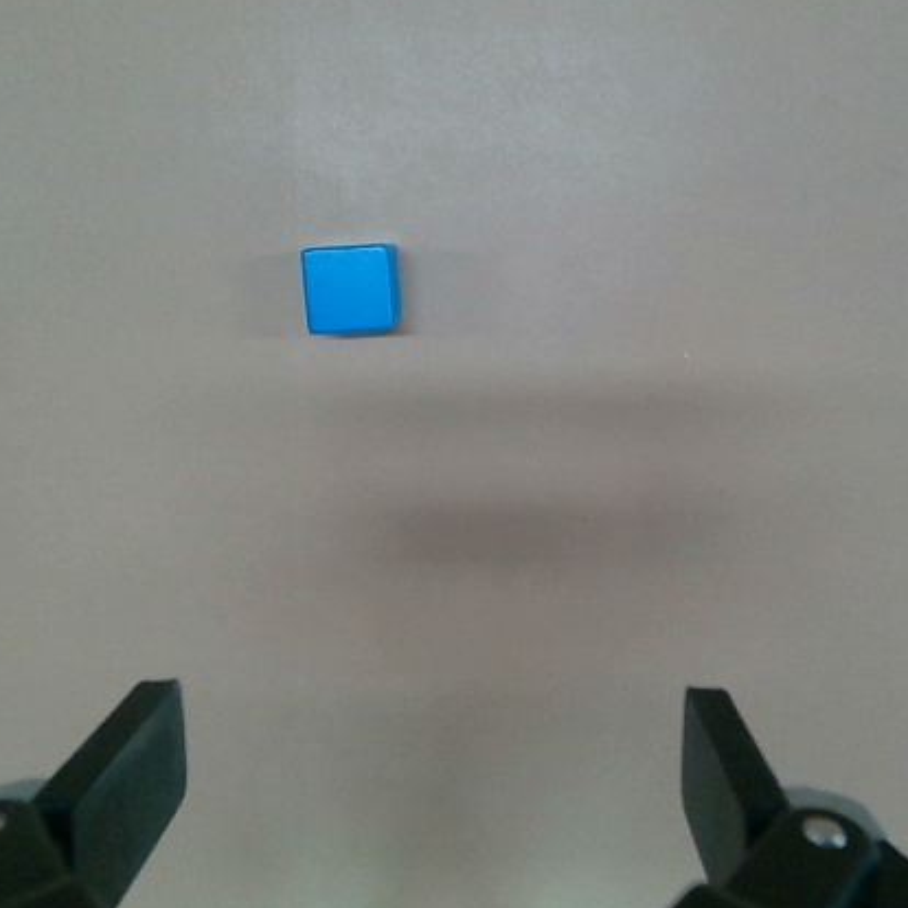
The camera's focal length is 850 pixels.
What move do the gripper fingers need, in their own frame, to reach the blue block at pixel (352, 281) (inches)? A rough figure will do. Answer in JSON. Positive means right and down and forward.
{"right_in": -3, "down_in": -3, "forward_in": 13}
